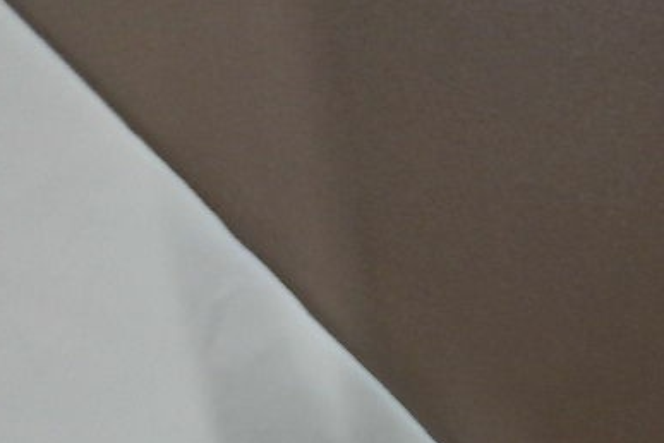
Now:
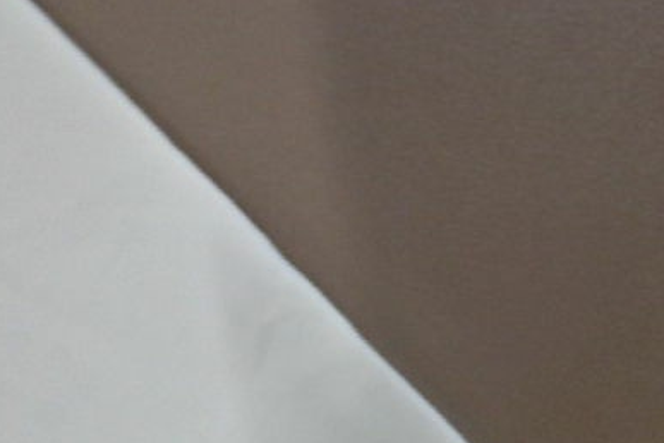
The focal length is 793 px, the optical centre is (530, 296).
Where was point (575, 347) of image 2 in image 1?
[455, 348]
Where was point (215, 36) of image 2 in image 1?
[77, 30]
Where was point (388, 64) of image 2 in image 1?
[256, 57]
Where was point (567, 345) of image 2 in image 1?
[446, 346]
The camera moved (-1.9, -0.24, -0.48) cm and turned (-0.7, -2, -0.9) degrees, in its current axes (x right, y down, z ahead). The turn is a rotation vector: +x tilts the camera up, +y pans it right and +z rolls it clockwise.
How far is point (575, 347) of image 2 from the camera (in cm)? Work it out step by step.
Same point in image 1: (455, 348)
Lens distortion: small
With the camera's turn undone = (455, 348) rotated by (0.7, 2, 0.9) degrees = (482, 337)
Parallax in x = 482 - 575 = -93 px
Pixels from centre = 482 - 530 = -48 px
Depth = (focal length · move right - pixels from centre · move ahead) / parallax = (793 · (-1.9) - (-48) · (-0.48)) / (-93) = (-1506.7 - 23.04) / (-93) = -1529.74 / (-93) = 16.4 cm
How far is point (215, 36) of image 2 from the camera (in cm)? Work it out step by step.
Same point in image 1: (77, 30)
Lens distortion: small
With the camera's turn undone = (77, 30) rotated by (0.7, 2, 0.9) degrees = (115, 18)
Parallax in x = 115 - 215 = -100 px
Pixels from centre = 115 - 530 = -415 px
Depth = (focal length · move right - pixels from centre · move ahead) / parallax = (793 · (-1.9) - (-415) · (-0.48)) / (-100) = (-1506.7 - 199.2) / (-100) = -1705.9 / (-100) = 17.1 cm
